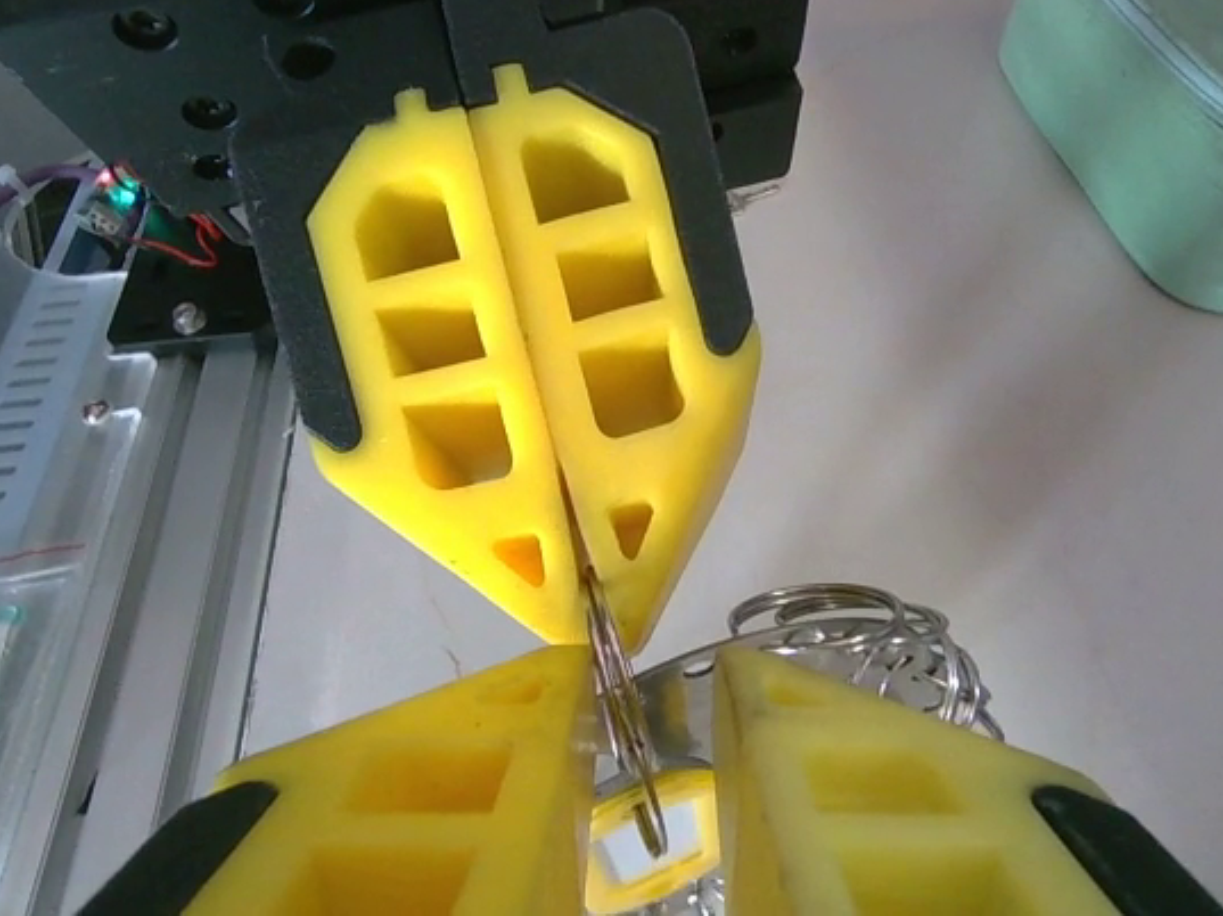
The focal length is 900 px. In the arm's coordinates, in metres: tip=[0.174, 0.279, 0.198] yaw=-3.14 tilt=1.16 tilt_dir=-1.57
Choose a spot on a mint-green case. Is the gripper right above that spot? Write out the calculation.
Mint-green case: pixel (1221, 51)
Where the gripper would land: below the image
Offset right in the image ≈ 0.215 m
Offset up in the image ≈ 0.277 m
Image right, in the arm's axes = (cos(yaw), sin(yaw)) = (cos(-3.14), sin(-3.14)) = (-1.000, -0.002)
Image up, in the arm's axes = (-sin(yaw), cos(yaw)) = (0.002, -1.000)
Move = offset right · image right + offset up · image up = 0.215 · (-1.000, -0.002) + 0.277 · (0.002, -1.000) = (-0.214, -0.277) m
Goal = tip + move = (0.174, 0.279) + (-0.214, -0.277) = (-0.040, 0.002) m
Distance to move = √((-0.214)² + (-0.277)²) = 0.350 m
Lined up (within 0.02 m)? 0.350 ≥ 0.02, so no
